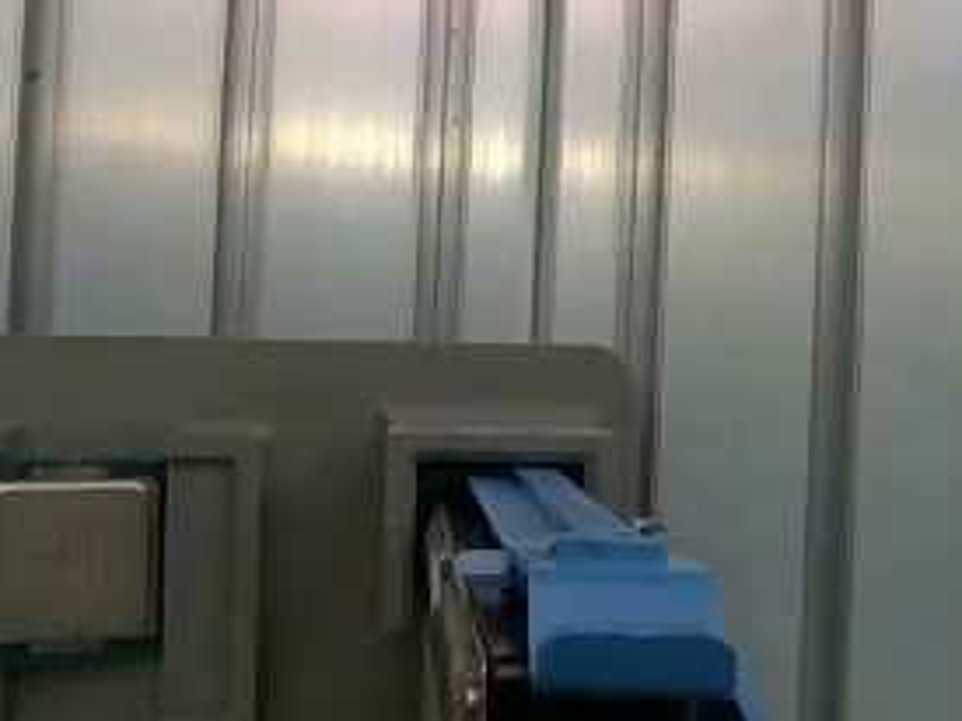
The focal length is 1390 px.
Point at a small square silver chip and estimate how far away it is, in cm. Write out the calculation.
Pixel: (61, 544)
Opposite edges: (64, 474), (64, 645)
Apparent size = 645 - 474 = 171 px
Actual size ≈ 3.1 cm
Depth = focal length · actual size / apparent size = 1390 · 3.1 / 171 = 25.2 cm
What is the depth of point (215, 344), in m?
0.266
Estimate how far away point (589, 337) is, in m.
0.276
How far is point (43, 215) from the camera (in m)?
0.276
